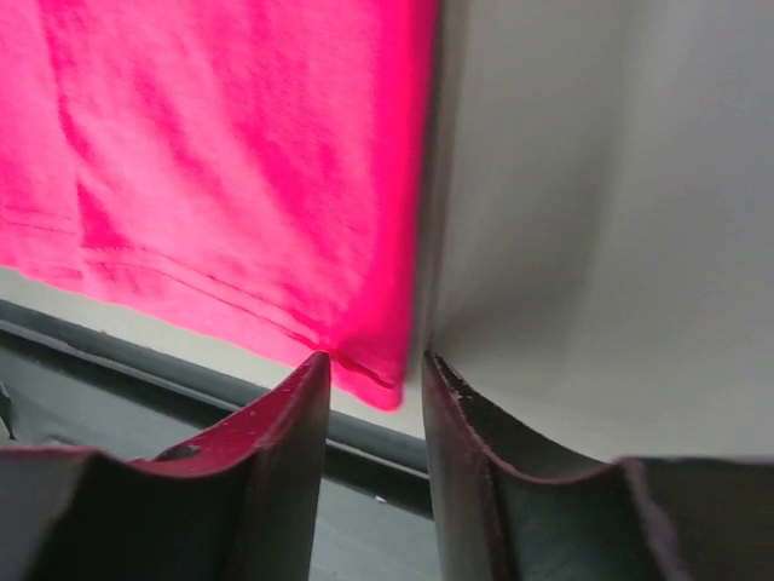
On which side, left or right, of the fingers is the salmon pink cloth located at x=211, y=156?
Left.
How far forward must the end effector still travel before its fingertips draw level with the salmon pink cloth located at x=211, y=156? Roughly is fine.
4 cm.
